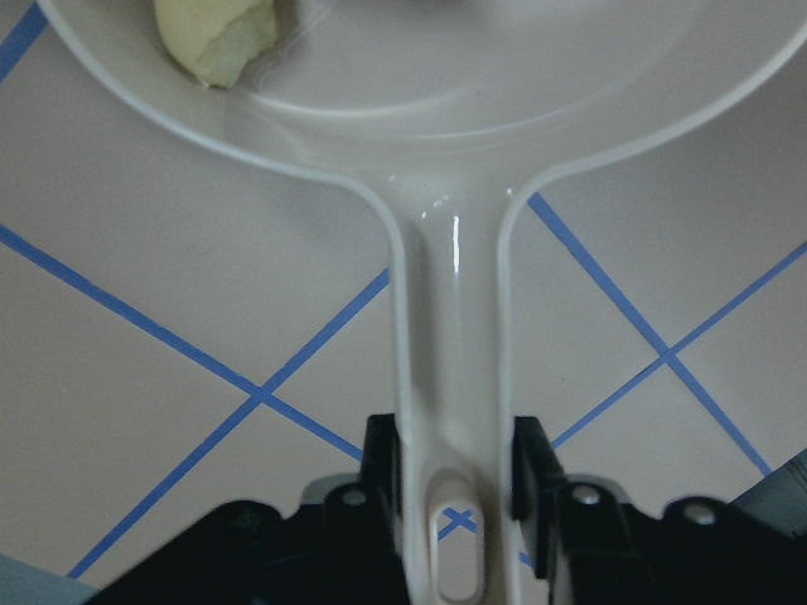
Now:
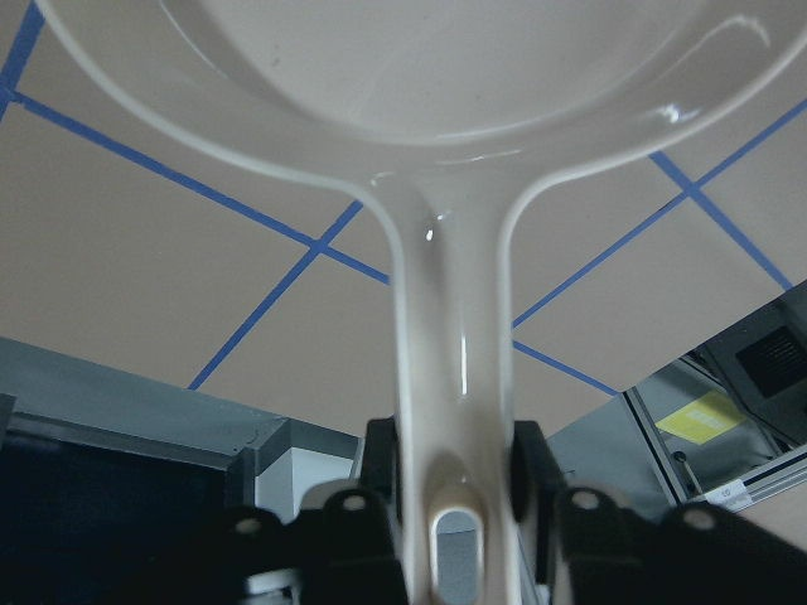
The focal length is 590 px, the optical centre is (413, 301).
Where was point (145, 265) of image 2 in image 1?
[42, 405]
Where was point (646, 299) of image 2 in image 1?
[623, 480]
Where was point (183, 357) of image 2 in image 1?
[68, 533]
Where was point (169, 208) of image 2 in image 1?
[86, 334]
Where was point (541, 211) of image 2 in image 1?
[514, 368]
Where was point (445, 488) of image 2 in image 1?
moved
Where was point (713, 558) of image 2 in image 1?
on the gripper
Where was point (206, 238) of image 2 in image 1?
[125, 375]
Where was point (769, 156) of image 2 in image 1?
[742, 325]
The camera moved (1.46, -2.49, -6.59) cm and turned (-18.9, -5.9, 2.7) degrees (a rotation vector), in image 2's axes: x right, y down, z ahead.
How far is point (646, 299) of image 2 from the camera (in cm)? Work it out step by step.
Match in image 1: (623, 480)
Lens distortion: small
With the camera's turn undone = (623, 480) rotated by (18.9, 5.9, -2.7) degrees = (688, 272)
Parallax in x = 688 - 646 = 42 px
Pixels from centre = 688 - 413 = 275 px
Depth = (focal length * move right - pixels from centre * move ahead) / parallax = (590 * 1.46 - 275 * (-6.59)) / 42 = (861.4 - (-1812.25)) / 42 = 2673.65 / 42 = 63.7 cm
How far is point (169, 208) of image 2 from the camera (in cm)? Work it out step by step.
Match in image 1: (86, 334)
Lens distortion: small
With the camera's turn undone = (86, 334) rotated by (18.9, 5.9, -2.7) degrees = (150, 152)
Parallax in y = 152 - 208 = -56 px
Pixels from centre = 152 - 301 = -149 px
Depth = (focal length * move down - pixels from centre * move ahead) / parallax = (590 * (-2.49) - (-149) * (-6.59)) / (-56) = (-1469.1 - 981.91) / (-56) = -2451.01 / (-56) = 43.8 cm
